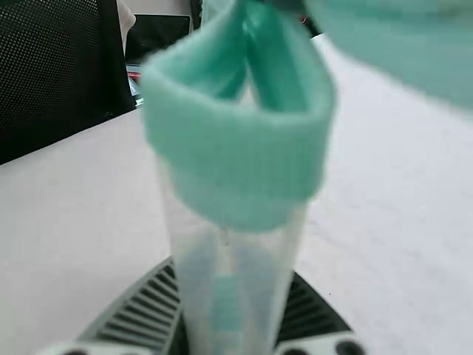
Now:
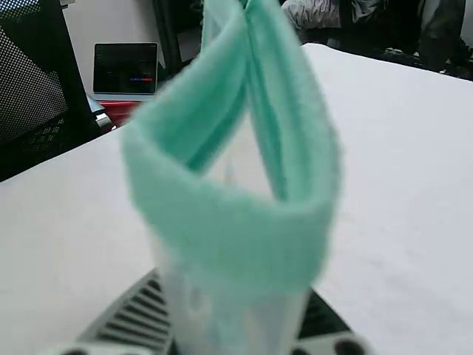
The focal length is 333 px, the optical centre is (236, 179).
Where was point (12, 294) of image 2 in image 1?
[54, 252]
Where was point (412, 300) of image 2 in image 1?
[445, 289]
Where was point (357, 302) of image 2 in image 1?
[389, 286]
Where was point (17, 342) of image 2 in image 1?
[58, 298]
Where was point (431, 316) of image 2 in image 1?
[464, 305]
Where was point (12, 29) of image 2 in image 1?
out of view
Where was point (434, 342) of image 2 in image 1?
[465, 331]
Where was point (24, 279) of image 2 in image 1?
[65, 239]
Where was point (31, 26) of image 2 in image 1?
out of view
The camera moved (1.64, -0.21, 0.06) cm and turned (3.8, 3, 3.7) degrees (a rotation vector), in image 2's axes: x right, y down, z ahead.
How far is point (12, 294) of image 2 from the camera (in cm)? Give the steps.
In image 1: (54, 252)
Lens distortion: small
Without the rotation = (54, 252) rotated by (-3.8, -3, -3.7) degrees = (33, 291)
Disparity in x = 33 - 12 = 21 px
Pixels from centre = 33 - 236 = -203 px
Depth = (focal length * move right - pixels from centre * move ahead) / disparity = (333 * 1.64 - (-203) * 0.06) / 21 = (546.12 - (-12.18)) / 21 = 558.3 / 21 = 26.6 cm
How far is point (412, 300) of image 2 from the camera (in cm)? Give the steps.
In image 1: (445, 289)
Lens distortion: small
Without the rotation = (445, 289) rotated by (-3.8, -3, -3.7) degrees = (433, 297)
Disparity in x = 433 - 412 = 21 px
Pixels from centre = 433 - 236 = 197 px
Depth = (focal length * move right - pixels from centre * move ahead) / disparity = (333 * 1.64 - 197 * 0.06) / 21 = (546.12 - 11.82) / 21 = 534.3 / 21 = 25.4 cm
